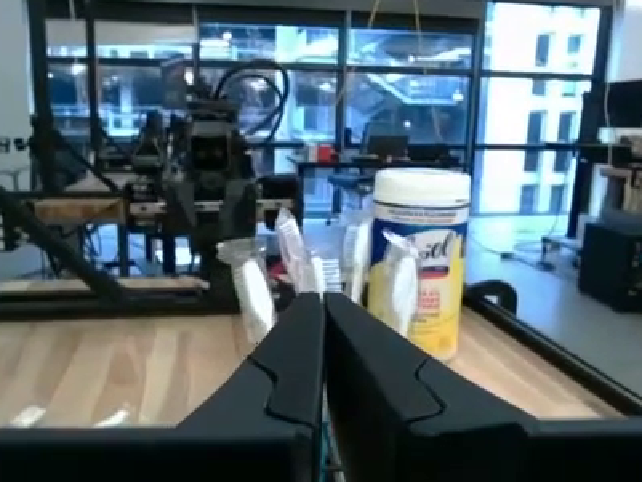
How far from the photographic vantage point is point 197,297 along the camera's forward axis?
0.729 meters

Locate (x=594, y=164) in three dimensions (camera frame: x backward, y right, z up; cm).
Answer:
(-399.3, 200.4, 56.8)

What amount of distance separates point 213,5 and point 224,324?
13.893ft

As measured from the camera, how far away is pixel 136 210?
1.622m

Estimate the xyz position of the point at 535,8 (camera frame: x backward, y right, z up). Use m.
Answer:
(-4.892, 1.954, 2.129)

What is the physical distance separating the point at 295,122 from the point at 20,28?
7.368 ft

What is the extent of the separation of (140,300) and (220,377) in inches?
8.24

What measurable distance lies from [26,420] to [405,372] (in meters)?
0.467

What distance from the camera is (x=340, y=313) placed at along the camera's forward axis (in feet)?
0.309

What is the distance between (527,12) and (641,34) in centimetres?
98.0

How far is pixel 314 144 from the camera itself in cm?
438.7

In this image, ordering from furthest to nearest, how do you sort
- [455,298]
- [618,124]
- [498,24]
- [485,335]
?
[498,24]
[618,124]
[485,335]
[455,298]

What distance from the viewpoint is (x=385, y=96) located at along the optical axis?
475.4cm

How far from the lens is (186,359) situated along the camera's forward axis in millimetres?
579

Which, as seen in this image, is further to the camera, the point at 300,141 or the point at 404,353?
the point at 300,141

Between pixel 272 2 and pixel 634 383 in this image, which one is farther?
pixel 272 2

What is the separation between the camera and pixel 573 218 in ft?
15.128

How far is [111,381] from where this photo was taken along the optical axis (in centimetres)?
52.1

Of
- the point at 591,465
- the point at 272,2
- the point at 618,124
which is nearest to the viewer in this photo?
the point at 591,465

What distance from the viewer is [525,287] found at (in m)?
3.535

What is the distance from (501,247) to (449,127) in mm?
1230

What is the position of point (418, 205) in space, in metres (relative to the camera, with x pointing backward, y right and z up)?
(-0.555, 0.100, 0.037)

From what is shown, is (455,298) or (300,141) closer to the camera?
(455,298)
